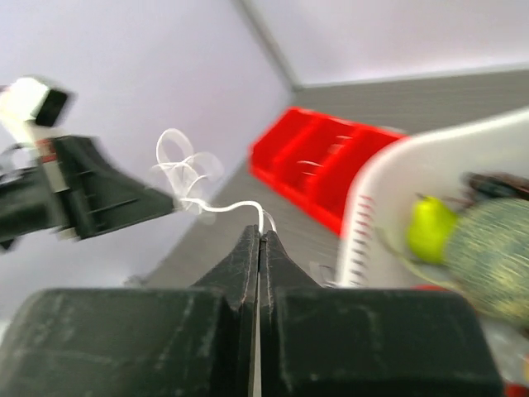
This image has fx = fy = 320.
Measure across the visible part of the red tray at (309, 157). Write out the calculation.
Actual span ≈ 17.8 cm
Edge pixels: (289, 199), (343, 119)
Span in pixels = √((343 − 289)² + (199 − 119)²) = 97 px
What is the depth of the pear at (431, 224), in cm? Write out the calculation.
Actual span ≈ 7.6 cm
Edge pixels: (419, 258), (440, 200)
Span in pixels = √((440 − 419)² + (258 − 200)²) = 62 px
Distance from the camera = focal length × actual span ÷ span in pixels = 320 × 7.6 ÷ 62 = 39.2 cm
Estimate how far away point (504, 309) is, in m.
0.274
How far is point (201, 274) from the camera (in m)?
0.676
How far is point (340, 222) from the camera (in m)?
0.493
